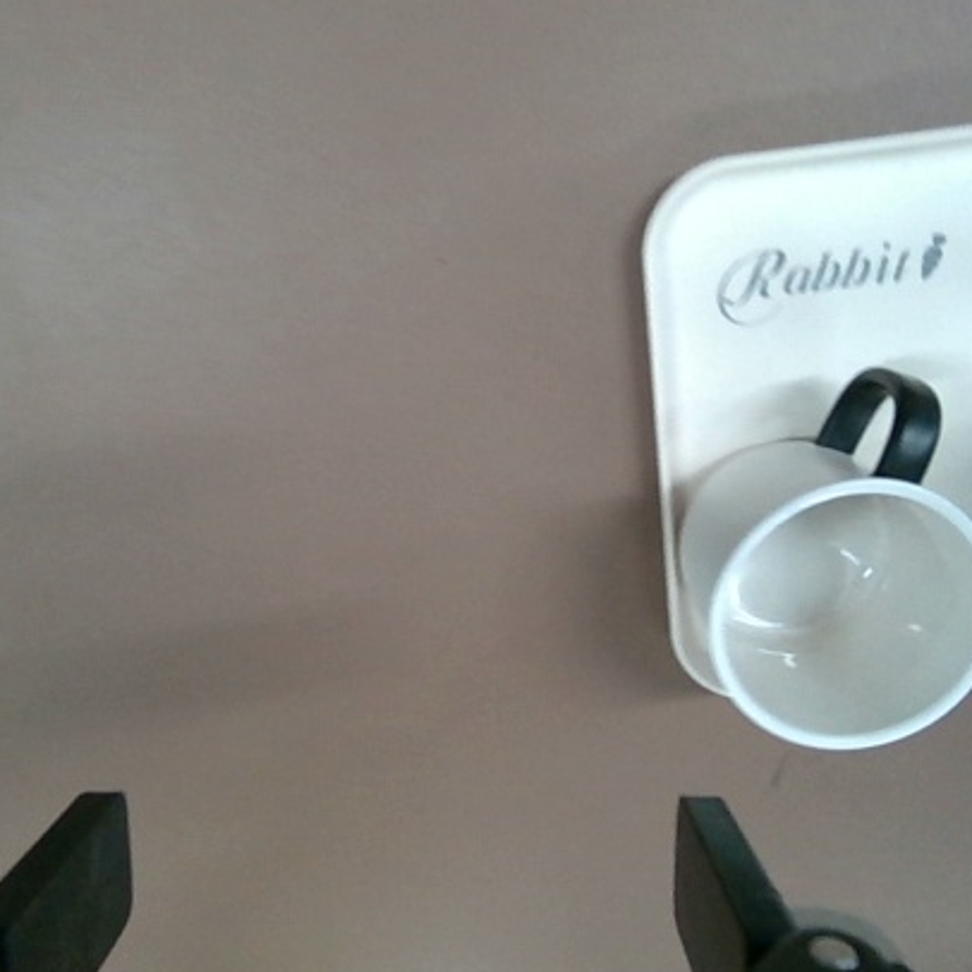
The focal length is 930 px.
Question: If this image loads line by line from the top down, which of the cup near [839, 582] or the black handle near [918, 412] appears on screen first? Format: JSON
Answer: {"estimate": "the black handle"}

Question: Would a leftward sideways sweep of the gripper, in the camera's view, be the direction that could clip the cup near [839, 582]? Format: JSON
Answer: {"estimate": "no"}

